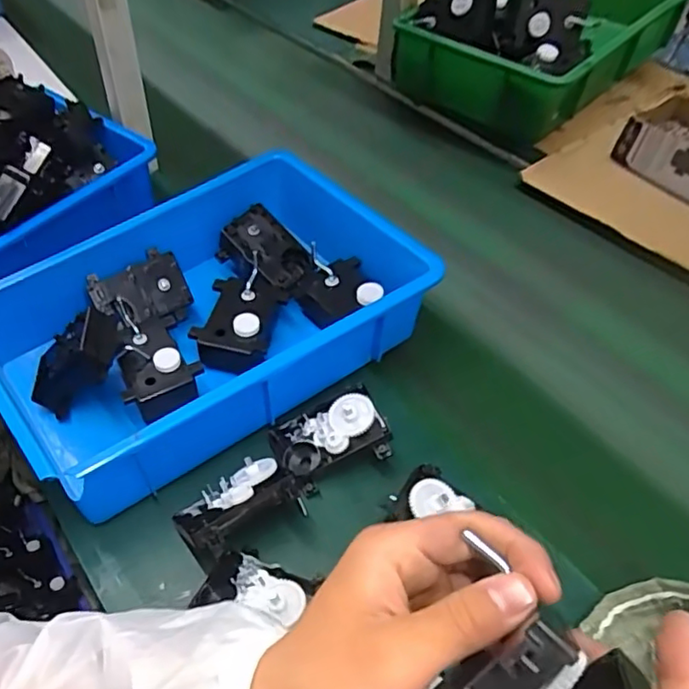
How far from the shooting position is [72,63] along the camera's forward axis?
4.262 feet

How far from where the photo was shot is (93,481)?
457mm

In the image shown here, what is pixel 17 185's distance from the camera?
0.641 meters

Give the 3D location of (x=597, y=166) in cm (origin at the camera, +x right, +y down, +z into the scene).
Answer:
(30.1, -20.9, 87.5)

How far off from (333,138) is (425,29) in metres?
0.179

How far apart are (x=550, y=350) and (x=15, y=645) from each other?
539 millimetres

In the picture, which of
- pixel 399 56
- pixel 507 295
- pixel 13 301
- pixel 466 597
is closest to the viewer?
pixel 466 597

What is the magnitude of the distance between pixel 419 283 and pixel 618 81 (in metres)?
0.599

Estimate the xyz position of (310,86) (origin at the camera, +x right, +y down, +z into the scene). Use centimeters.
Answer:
(-7.1, -41.8, 110.2)

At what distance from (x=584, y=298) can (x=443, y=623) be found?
55.4 cm

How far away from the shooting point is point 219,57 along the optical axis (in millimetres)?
1221

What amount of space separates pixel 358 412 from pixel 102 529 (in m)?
0.255

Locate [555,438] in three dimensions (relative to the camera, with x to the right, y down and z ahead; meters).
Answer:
(0.180, 0.089, 0.574)

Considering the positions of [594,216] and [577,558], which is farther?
[594,216]

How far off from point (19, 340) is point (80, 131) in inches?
10.82

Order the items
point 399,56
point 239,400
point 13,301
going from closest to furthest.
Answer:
point 239,400 → point 13,301 → point 399,56

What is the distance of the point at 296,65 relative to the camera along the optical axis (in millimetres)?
1137

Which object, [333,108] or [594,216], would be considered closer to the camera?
[594,216]

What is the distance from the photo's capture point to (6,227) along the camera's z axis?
64.0cm

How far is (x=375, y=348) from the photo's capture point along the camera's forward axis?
62.4cm

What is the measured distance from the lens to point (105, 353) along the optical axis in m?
0.542

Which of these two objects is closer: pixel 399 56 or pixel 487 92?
pixel 487 92

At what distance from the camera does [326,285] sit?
0.661m
